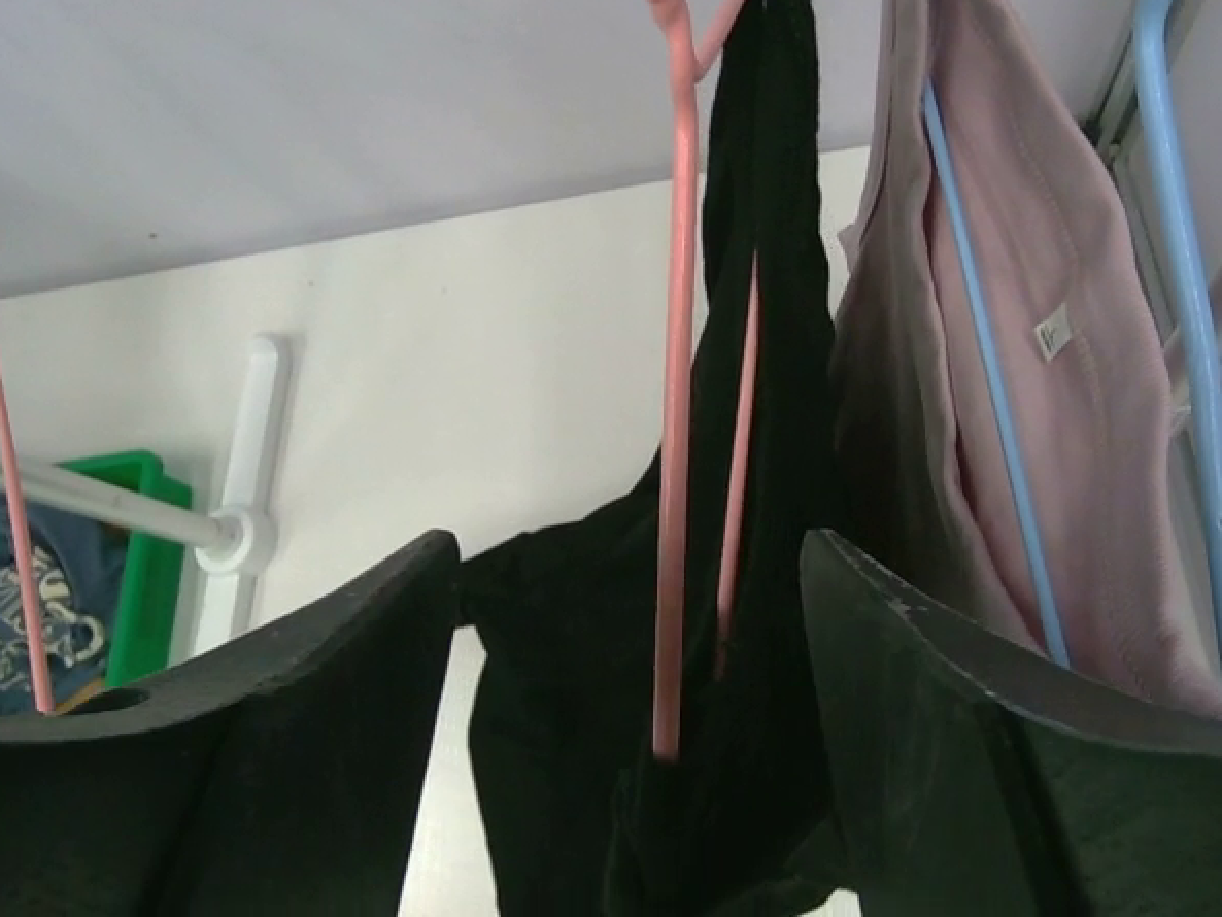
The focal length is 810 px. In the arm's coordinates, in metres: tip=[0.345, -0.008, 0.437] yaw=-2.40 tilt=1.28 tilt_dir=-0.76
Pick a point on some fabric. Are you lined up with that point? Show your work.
Fabric: at (1076, 338)
Where the gripper would land if it went straight down: (784, 705)
Error right in the picture ≈ 0.108 m
Error up in the picture ≈ 0.071 m
Picture right, in the arm's axes = (cos(yaw), sin(yaw)) = (cos(-2.40), sin(-2.40)) = (-0.737, -0.675)
Picture up, in the arm's axes = (-sin(yaw), cos(yaw)) = (0.675, -0.737)
Move = error right × picture right + error up × picture up = 0.108 × (-0.737, -0.675) + 0.071 × (0.675, -0.737) = (-0.032, -0.125) m
Target = tip + move = (0.345, -0.008) + (-0.032, -0.125) = (0.313, -0.133) m
Length of the move = √((-0.032)² + (-0.125)²) = 0.129 m
Lined up (within 0.02 m)? 0.129 ≥ 0.02, so no
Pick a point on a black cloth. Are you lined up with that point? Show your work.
Black cloth: at (573, 742)
Where the gripper would land if it went straight down: (784, 705)
Error right in the picture ≈ -0.141 m
Error up in the picture ≈ -0.023 m
Picture right, in the arm's axes = (cos(yaw), sin(yaw)) = (cos(-2.40), sin(-2.40)) = (-0.737, -0.675)
Picture up, in the arm's axes = (-sin(yaw), cos(yaw)) = (0.675, -0.737)
Move = error right × picture right + error up × picture up = -0.141 × (-0.737, -0.675) + (-0.023) × (0.675, -0.737) = (0.088, 0.112) m
Target = tip + move = (0.345, -0.008) + (0.088, 0.112) = (0.433, 0.104) m
Length of the move = √(0.088² + 0.112²) = 0.142 m
Lined up (within 0.02 m)? 0.142 ≥ 0.02, so no
